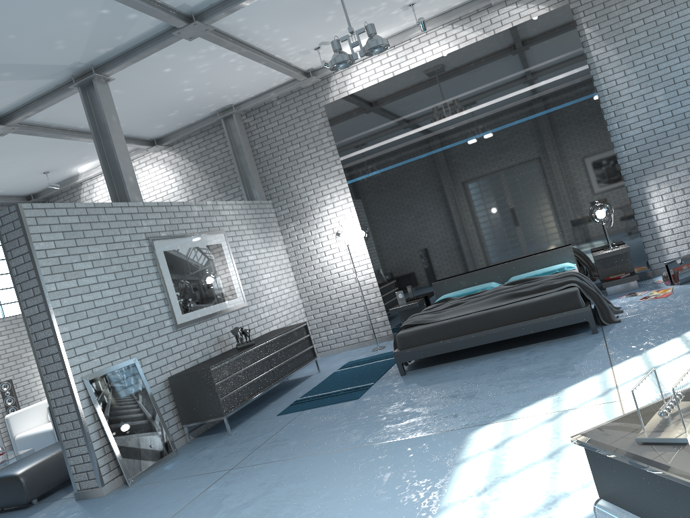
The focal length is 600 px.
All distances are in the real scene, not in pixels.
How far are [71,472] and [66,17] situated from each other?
389 centimetres

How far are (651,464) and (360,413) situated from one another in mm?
4061

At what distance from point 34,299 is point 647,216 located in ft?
22.2

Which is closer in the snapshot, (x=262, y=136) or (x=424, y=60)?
(x=424, y=60)

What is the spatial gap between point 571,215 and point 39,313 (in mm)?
6034

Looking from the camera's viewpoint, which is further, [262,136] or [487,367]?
[262,136]

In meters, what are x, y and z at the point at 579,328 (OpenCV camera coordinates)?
(2.27, 0.67, 5.78)

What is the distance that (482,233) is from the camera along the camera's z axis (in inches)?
311

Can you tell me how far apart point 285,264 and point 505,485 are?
20.9 ft

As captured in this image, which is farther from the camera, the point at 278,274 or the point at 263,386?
the point at 278,274

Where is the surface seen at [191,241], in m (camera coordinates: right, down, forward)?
(-1.78, -0.21, 6.92)

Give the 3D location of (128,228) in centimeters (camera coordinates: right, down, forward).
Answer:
(-219, -30, 604)

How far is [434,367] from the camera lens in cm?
596

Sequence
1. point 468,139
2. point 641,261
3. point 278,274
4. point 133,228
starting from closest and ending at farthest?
point 133,228 < point 641,261 < point 468,139 < point 278,274

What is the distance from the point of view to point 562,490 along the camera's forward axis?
266cm

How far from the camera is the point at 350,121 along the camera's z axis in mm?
8388

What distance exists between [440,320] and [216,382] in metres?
2.28

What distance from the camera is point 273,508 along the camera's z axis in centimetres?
349

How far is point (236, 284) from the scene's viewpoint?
297 inches

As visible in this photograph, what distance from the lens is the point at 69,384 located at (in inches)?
193

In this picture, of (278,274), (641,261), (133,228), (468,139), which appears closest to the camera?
(133,228)

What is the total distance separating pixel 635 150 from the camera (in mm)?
7317

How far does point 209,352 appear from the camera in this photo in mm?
6690
